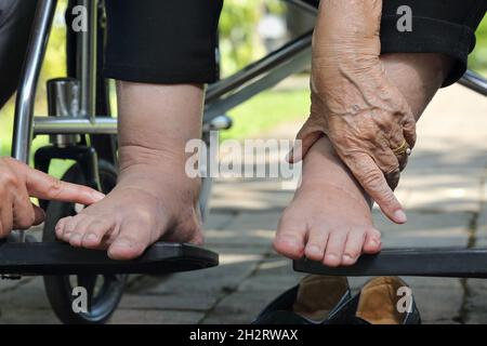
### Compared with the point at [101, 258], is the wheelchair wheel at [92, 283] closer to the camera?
no

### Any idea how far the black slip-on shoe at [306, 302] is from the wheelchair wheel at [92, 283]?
41 centimetres

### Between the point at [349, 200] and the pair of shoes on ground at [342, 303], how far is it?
18 centimetres

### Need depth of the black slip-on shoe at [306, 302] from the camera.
168 centimetres

